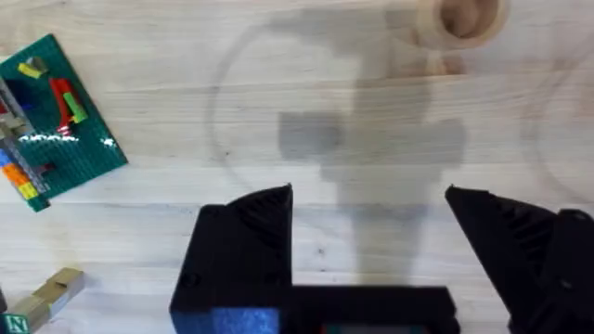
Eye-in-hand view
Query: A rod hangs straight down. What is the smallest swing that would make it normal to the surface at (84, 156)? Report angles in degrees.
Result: 4°
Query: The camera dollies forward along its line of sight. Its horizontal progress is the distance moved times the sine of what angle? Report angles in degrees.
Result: 19°
